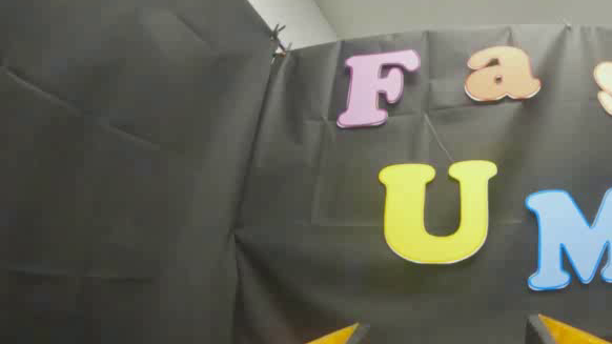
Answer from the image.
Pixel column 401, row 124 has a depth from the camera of 115 centimeters.
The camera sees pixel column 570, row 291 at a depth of 65 centimeters.
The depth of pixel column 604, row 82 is 80 centimeters.
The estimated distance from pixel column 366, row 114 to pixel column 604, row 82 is 92 centimeters.
